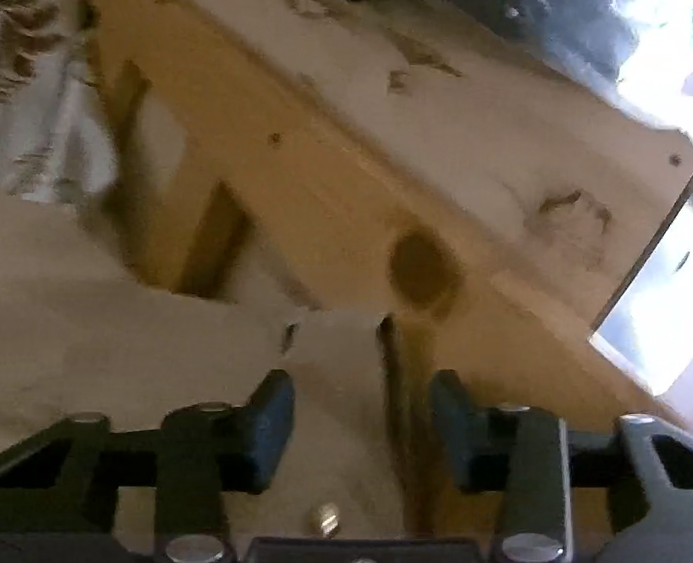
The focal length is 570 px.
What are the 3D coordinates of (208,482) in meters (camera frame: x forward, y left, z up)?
(0.073, 0.019, -0.027)

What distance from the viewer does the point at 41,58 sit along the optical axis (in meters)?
0.412

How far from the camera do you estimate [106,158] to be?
1.135 ft

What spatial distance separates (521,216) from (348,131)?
3.22 inches

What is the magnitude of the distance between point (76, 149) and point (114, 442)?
12.54 inches

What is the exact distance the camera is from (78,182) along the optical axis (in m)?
0.325

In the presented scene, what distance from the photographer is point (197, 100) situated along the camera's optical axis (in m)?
0.297

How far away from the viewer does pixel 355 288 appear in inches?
8.04

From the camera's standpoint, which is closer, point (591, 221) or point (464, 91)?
point (591, 221)

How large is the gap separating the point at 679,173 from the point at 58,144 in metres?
0.360

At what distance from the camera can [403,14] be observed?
0.236 metres

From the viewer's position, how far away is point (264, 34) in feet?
0.941

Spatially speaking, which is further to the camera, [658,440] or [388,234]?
[388,234]

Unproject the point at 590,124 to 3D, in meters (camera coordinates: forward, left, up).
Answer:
(0.174, -0.081, 0.052)

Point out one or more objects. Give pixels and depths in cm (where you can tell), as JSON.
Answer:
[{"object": "wooden bed rail", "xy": [328, 208], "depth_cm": 21.8}, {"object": "small metal snap", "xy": [328, 519]}]

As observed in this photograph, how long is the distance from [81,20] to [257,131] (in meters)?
0.336

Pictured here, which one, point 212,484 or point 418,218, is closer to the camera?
point 212,484

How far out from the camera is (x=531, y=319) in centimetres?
15.3
